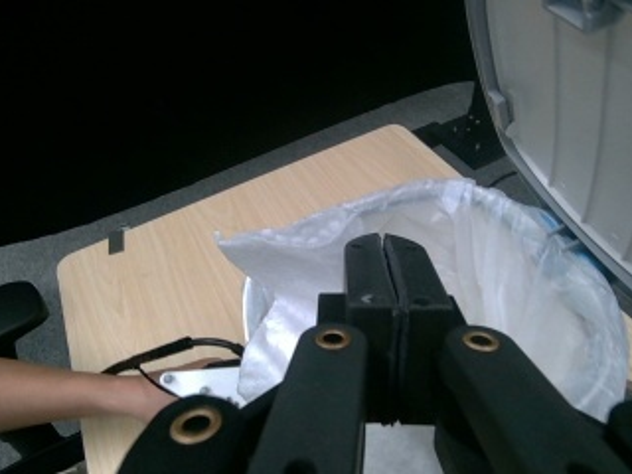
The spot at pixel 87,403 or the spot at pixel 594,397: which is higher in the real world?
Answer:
The spot at pixel 594,397.
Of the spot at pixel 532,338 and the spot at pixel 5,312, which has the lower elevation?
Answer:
The spot at pixel 5,312.
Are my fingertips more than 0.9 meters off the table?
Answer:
No.
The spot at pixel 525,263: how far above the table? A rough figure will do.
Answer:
About 0.23 meters.
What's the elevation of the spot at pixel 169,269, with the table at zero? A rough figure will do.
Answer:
About 0.00 meters.
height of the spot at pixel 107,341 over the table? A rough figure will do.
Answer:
About 0.00 meters.
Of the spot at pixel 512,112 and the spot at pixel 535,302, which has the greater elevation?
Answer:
The spot at pixel 512,112.
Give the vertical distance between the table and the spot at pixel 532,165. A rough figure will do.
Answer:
About 0.27 meters.
